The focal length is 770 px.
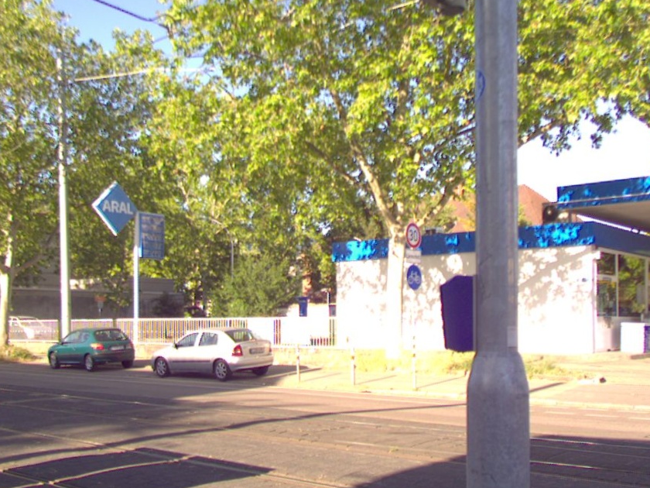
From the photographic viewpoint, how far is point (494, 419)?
36.8 ft

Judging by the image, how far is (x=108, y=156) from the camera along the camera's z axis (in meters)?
34.2

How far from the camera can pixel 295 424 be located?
9868 mm

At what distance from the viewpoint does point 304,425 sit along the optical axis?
9910mm

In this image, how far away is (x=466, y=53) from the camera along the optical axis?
1932 millimetres

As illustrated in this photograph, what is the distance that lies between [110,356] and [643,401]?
1679 centimetres

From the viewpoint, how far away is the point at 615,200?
22664 mm

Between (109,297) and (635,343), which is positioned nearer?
(635,343)

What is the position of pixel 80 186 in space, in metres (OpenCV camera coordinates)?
(-11.28, -2.54, 35.42)

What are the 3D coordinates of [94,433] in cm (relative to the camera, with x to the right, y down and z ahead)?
(-286, 227, 929)

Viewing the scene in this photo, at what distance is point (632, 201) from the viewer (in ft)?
73.5

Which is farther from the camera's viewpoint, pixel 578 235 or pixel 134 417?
pixel 578 235

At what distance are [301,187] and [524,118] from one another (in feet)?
69.1

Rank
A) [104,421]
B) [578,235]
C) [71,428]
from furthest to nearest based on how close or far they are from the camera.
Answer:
[578,235] > [104,421] > [71,428]

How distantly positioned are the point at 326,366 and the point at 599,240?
8.95m

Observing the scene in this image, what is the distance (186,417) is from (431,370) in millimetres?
10134

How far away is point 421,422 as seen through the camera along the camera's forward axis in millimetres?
10527

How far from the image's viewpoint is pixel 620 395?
606 inches

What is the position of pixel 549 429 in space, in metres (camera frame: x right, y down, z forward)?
(2.85, 2.30, 9.82)

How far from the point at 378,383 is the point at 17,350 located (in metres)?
18.3

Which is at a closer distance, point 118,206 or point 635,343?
point 635,343

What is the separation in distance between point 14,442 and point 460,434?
5.26 meters

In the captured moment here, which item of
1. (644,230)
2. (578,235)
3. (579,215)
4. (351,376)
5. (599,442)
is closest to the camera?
(599,442)
